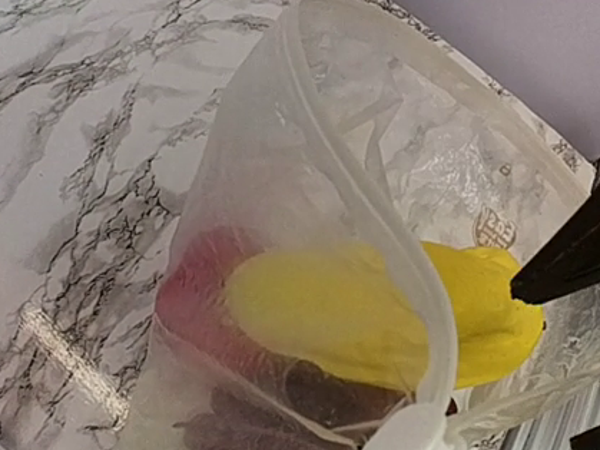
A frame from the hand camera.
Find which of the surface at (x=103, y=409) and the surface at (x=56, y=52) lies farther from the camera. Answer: The surface at (x=56, y=52), by depth.
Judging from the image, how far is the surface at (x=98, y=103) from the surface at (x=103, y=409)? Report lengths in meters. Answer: Somewhere around 0.246 metres.
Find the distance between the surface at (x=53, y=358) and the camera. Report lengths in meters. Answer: About 0.283 metres.
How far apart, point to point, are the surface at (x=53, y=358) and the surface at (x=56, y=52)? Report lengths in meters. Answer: I'd say 0.279 metres.
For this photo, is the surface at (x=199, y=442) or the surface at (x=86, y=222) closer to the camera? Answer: I'd say the surface at (x=199, y=442).
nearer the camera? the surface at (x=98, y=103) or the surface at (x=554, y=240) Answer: The surface at (x=554, y=240) is nearer the lens.
